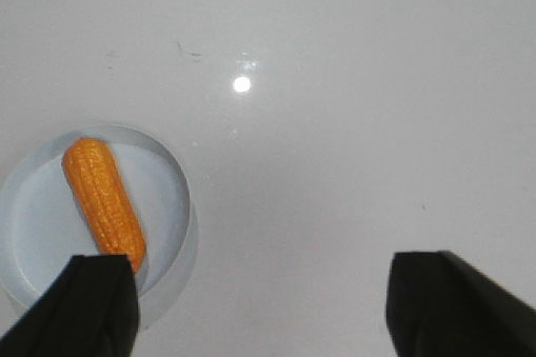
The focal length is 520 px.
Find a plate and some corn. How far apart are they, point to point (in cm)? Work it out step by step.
Plate: at (38, 229), depth ≈ 48.8 cm
Corn: at (90, 167), depth ≈ 46.2 cm
Difference in the image plane ≈ 8.0 cm
Depth difference = 48.8 − 46.2 = 2.6 cm
Total distance = √(difference in the image plane² + depth difference²) = √(8.0² + 2.6²) = 8.4 cm
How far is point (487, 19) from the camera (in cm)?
55.3
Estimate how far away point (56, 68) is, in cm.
55.8
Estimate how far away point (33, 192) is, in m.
0.501
